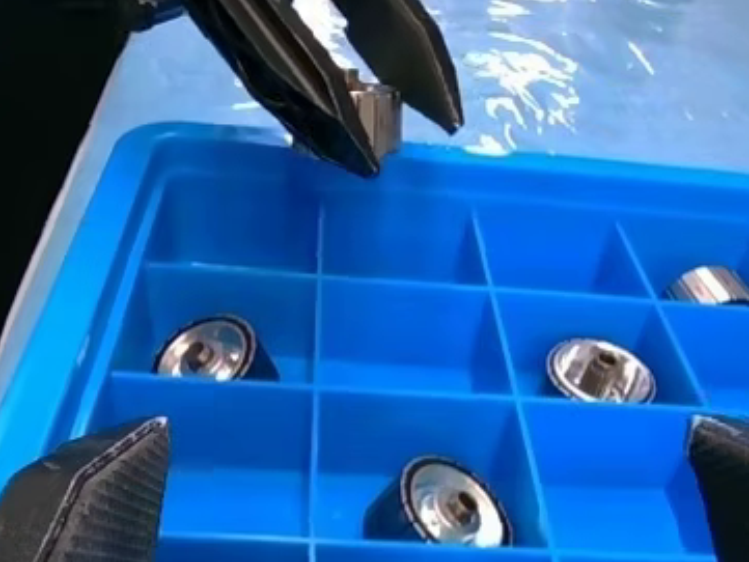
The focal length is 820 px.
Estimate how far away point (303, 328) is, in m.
0.27
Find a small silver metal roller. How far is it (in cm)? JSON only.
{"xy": [588, 368], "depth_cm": 25.7}
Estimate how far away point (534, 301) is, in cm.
26.5
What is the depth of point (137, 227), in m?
0.26
